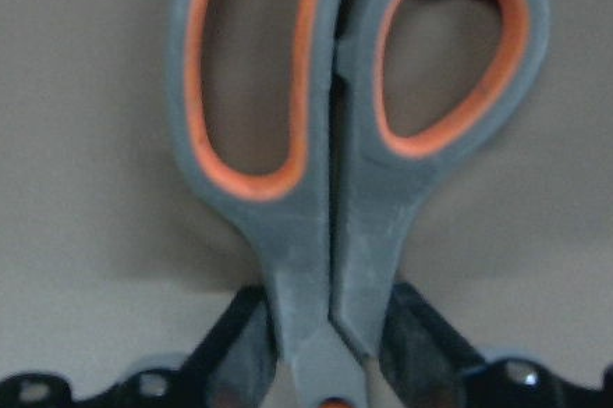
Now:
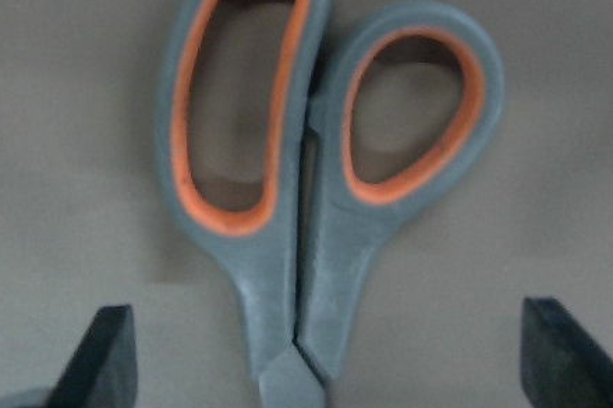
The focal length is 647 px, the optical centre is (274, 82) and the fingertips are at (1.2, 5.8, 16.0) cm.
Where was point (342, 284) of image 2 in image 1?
[379, 248]
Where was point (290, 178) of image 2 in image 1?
[319, 132]
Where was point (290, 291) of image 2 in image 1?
[324, 258]
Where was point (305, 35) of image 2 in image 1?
out of view
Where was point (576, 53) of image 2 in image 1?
out of view
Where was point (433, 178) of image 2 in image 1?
[475, 125]
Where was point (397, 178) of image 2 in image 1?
[435, 128]
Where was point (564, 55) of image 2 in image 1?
out of view
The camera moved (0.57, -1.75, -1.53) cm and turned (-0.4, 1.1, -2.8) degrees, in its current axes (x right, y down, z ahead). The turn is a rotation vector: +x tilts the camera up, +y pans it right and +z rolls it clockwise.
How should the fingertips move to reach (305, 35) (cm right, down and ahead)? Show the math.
Same point in image 1: out of view, so can't triangulate
Depth by eye ≈ 15.2 cm
Right of the camera = (x − centre x) × depth ÷ focal length = (305 − 274) × 15.2 ÷ 647 = 0.7 cm
Down from the camera = (y − centre y) × depth ÷ focal length = (35 − 82) × 15.2 ÷ 647 = -1.1 cm
Offset = (right, down, depth) − fingertips = (0.7, -1.1, 15.2) − (1.2, 5.8, 16.0) = (-0.5, -6.9, -0.8) cm
Would closing now pinch that exact spot? no
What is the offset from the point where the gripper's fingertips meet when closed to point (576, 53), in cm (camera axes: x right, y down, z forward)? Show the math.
Same point in image 1: out of view, so can't triangulate
Depth by eye ≈ 15.7 cm
Right of the camera = (x − centre x) × depth ÷ focal length = (576 − 274) × 15.7 ÷ 647 = 7.3 cm
Down from the camera = (y − centre y) × depth ÷ focal length = (53 − 82) × 15.7 ÷ 647 = -0.7 cm
Offset = (right, down, depth) − fingertips = (7.3, -0.7, 15.7) − (1.2, 5.8, 16.0) = (6.1, -6.5, -0.3) cm
Would closing now pinch that exact spot? no
